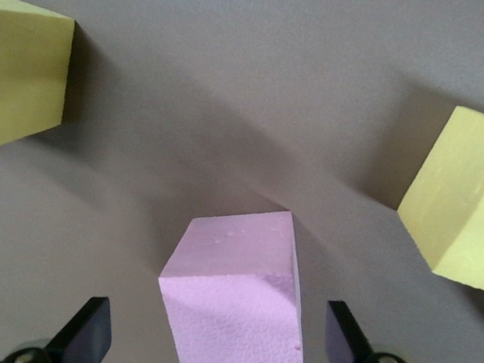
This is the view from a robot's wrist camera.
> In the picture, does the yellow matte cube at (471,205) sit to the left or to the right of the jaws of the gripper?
right
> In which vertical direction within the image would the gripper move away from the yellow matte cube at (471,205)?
down
